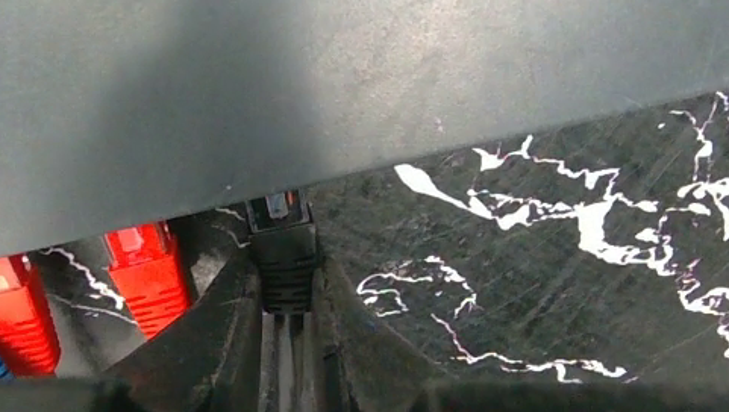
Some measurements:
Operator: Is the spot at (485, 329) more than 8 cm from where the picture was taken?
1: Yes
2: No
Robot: 1
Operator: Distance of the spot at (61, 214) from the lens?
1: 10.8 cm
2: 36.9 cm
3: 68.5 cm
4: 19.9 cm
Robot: 1
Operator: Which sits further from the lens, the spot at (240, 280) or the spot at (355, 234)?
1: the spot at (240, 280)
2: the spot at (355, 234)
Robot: 2
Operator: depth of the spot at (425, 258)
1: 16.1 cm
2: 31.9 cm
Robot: 1
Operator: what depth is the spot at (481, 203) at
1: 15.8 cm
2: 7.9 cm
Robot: 1
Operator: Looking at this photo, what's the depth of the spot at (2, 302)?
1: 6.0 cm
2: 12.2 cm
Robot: 2
